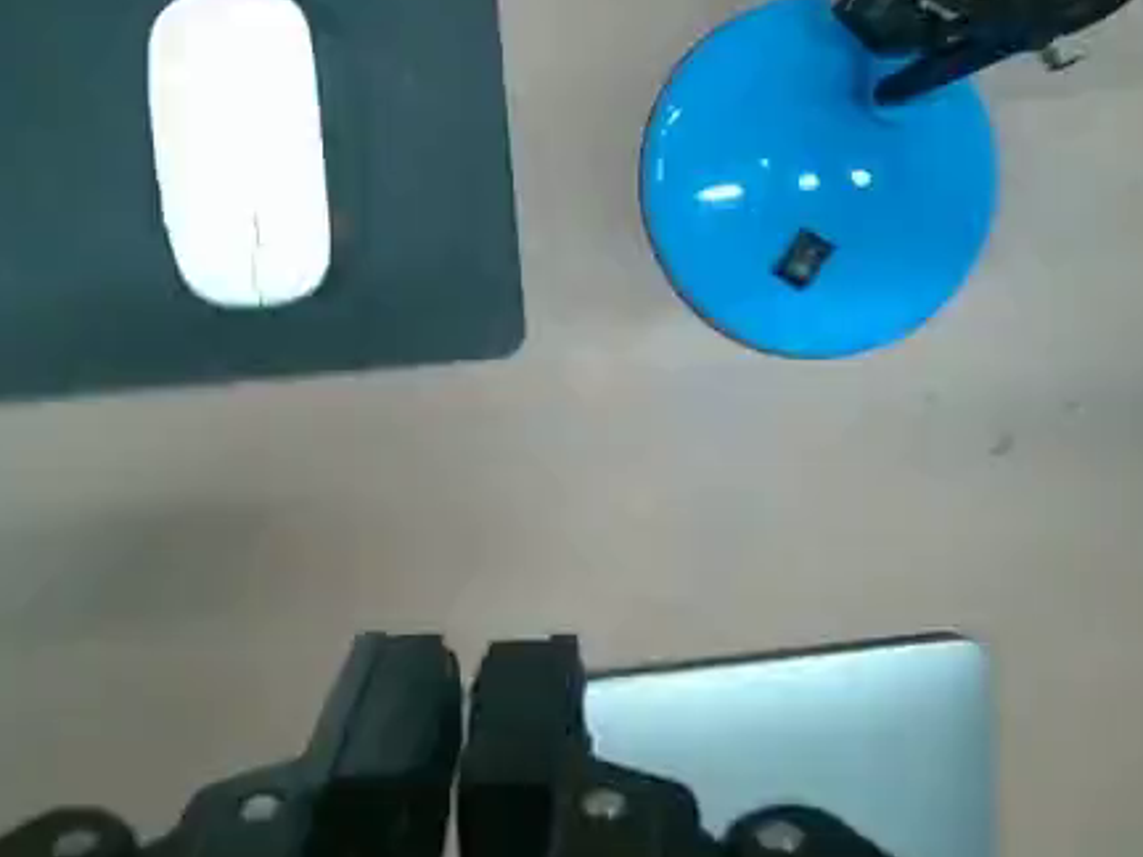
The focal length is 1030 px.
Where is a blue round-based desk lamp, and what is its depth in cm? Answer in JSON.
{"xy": [816, 215], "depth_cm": 39.1}
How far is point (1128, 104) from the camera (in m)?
0.408
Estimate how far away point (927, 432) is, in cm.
41.1
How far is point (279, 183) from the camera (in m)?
0.360
